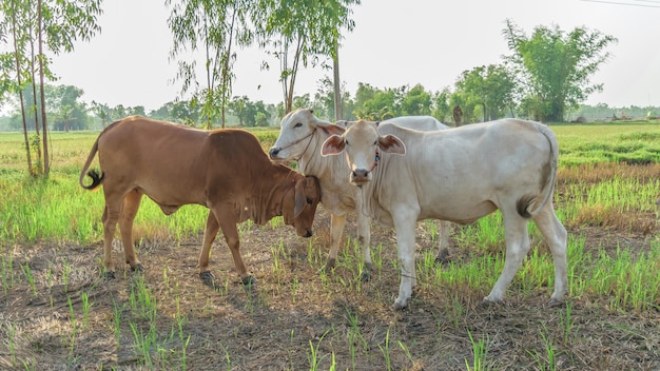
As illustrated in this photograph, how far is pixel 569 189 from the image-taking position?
911 centimetres

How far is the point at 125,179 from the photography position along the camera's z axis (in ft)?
15.4

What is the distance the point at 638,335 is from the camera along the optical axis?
3094mm

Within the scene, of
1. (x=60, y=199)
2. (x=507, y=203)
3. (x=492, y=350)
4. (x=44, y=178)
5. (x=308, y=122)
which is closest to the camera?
(x=492, y=350)

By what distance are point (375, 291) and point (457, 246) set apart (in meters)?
1.78

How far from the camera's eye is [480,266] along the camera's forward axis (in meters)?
4.68

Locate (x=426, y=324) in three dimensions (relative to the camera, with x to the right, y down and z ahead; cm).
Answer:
(65, 93, 350)

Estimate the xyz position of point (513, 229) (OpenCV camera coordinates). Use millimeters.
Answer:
(1285, 306, 3637)

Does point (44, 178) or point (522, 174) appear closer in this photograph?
point (522, 174)

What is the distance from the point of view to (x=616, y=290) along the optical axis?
148 inches

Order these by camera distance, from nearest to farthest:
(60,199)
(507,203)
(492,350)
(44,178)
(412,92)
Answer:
(492,350), (507,203), (60,199), (44,178), (412,92)

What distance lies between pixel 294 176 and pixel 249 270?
41.2 inches

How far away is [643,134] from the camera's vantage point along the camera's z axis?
69.7 ft

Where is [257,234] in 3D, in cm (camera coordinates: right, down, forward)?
(-87, 59, 626)

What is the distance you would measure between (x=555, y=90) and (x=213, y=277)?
54307 mm

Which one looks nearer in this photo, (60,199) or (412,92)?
(60,199)

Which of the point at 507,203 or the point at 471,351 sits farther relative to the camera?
the point at 507,203

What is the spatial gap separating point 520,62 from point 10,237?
57326 mm

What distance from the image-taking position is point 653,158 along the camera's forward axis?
13656mm

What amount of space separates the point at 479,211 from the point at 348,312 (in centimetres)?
120

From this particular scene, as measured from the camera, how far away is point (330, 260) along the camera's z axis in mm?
4758

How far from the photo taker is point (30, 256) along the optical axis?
5.27m

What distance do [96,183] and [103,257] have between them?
2.56 ft
